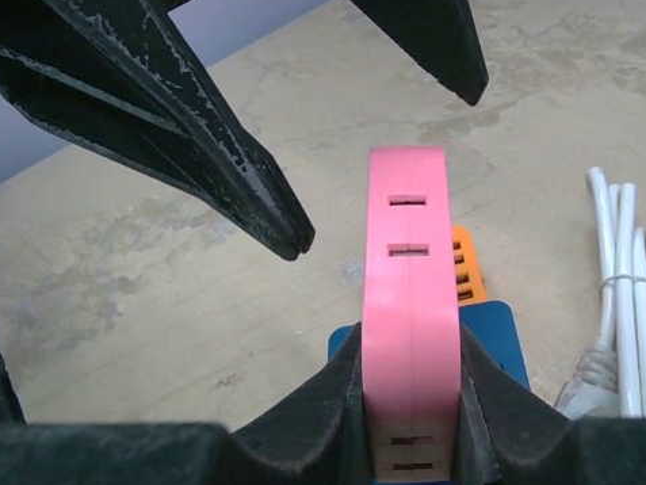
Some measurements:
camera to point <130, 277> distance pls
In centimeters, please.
39.7
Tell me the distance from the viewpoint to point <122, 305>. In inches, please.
14.9
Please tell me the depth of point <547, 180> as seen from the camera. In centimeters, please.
33.5
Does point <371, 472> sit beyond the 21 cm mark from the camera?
no
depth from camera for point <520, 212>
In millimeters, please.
324
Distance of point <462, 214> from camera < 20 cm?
no
